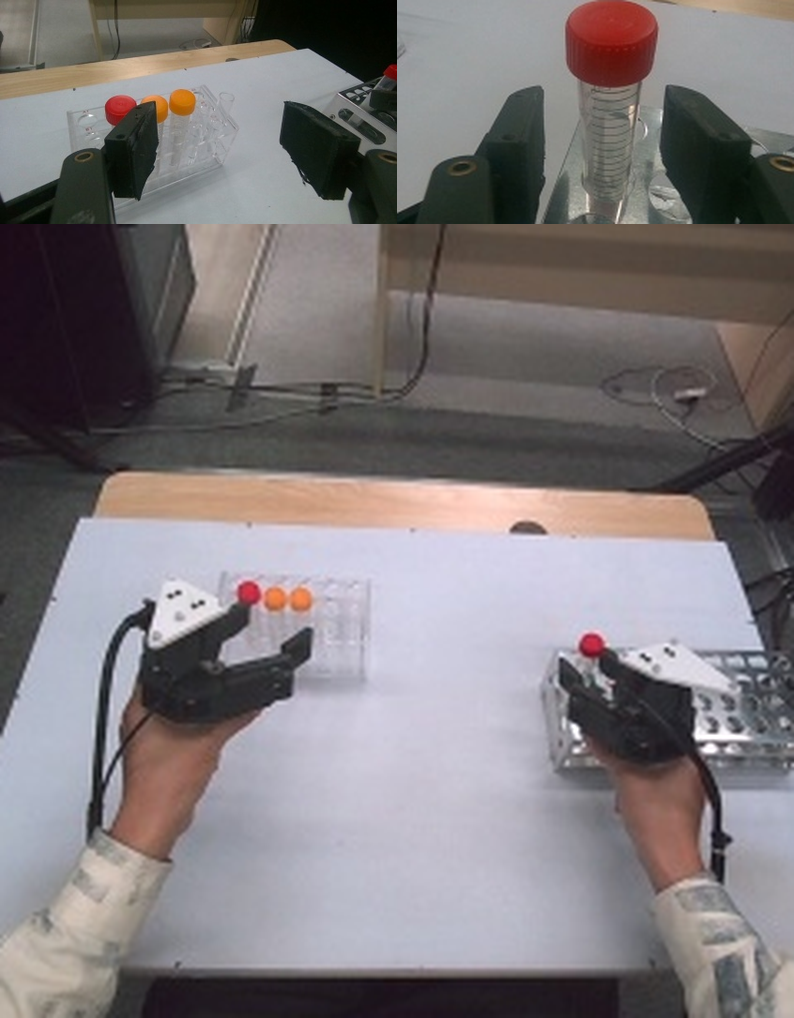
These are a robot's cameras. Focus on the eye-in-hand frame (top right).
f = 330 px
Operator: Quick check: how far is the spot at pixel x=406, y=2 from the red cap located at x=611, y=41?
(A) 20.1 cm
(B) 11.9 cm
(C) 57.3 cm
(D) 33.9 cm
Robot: D
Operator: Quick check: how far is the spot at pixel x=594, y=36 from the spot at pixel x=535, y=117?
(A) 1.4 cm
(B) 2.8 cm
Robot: B
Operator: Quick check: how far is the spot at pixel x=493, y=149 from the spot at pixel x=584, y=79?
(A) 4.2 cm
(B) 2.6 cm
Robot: B
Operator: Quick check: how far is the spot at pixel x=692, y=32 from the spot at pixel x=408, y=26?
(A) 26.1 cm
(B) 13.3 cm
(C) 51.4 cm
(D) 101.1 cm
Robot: A
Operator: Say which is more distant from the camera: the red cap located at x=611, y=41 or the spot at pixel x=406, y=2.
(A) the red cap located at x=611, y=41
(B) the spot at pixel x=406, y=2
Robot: B
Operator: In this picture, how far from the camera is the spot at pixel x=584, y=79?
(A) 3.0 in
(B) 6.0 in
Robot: A
